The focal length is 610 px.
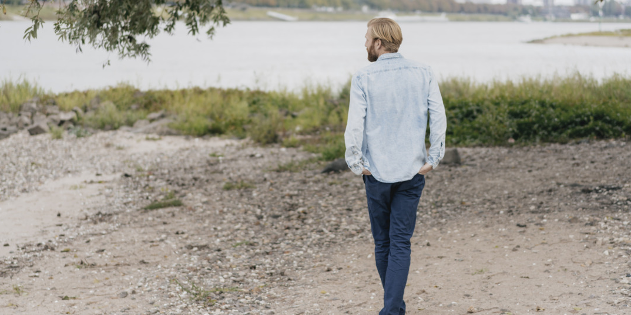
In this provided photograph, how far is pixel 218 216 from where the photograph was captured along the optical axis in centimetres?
729

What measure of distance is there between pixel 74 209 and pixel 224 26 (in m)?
2.93

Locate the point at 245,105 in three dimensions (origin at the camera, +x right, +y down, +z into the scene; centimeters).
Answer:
(-163, -121, 1427)

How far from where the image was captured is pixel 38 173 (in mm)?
9497

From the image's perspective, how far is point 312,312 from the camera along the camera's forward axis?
4.36 meters

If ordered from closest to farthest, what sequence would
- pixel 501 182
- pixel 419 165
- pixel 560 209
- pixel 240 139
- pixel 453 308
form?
pixel 419 165 → pixel 453 308 → pixel 560 209 → pixel 501 182 → pixel 240 139

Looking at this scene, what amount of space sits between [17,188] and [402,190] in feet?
22.8

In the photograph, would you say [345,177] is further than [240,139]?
No

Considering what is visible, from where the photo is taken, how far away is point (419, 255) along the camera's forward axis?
556 centimetres

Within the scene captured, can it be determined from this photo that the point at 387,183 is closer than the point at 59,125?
Yes

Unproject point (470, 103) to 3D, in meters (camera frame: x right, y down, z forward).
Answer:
(3.06, -1.07, 12.01)

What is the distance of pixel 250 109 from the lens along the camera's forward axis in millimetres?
14400

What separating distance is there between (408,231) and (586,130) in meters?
7.77

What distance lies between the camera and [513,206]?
679cm

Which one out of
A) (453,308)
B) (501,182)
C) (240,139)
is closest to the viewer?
(453,308)

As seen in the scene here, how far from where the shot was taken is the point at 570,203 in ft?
21.5

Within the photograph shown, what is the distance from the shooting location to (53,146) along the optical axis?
1158 centimetres

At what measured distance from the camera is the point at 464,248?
5.64 m

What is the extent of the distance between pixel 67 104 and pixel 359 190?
9459 millimetres

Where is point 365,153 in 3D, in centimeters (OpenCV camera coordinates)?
(29, -2, 352)

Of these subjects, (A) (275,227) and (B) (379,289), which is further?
(A) (275,227)

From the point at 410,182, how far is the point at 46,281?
3.46 meters

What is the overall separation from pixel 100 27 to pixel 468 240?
14.1 feet
